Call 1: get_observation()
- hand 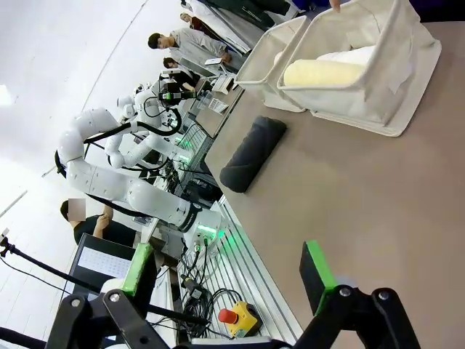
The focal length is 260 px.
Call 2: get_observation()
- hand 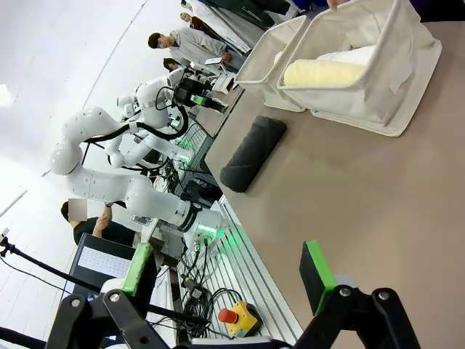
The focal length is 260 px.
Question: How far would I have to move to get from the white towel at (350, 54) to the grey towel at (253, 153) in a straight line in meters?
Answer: 0.336 meters.

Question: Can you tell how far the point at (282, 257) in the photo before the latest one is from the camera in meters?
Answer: 0.467 meters.

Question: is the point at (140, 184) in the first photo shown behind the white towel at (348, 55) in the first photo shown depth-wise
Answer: Yes.

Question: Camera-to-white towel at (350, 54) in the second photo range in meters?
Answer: 0.424 meters.

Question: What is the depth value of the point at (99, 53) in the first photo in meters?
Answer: 4.137 meters.

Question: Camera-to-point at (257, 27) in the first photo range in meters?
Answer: 1.916 meters.

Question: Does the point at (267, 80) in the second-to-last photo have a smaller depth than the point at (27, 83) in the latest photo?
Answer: Yes.

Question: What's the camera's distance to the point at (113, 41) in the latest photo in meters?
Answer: 4.223 meters.

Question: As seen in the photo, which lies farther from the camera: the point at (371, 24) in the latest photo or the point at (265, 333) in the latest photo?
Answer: The point at (265, 333) in the latest photo.

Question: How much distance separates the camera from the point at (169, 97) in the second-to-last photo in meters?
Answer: 0.971 meters.

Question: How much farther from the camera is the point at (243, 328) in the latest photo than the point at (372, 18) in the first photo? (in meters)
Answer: 0.206 meters.

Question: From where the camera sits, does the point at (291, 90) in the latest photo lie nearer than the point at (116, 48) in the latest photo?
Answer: Yes.

